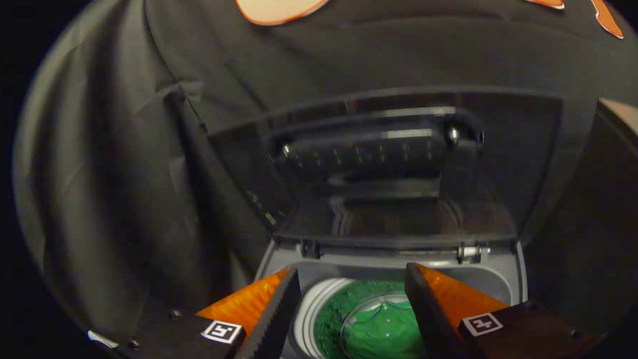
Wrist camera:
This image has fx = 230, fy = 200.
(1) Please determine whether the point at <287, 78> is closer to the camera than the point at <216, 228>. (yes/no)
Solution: yes
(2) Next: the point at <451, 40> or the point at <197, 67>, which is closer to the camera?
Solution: point at <451, 40>
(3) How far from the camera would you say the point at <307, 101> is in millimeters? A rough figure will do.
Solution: 585
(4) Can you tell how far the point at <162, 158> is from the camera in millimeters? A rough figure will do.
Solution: 528
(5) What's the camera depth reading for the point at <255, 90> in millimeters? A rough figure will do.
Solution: 601
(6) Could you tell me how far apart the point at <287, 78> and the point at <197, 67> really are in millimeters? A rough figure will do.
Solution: 298
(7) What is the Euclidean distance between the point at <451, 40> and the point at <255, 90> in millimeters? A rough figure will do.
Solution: 532
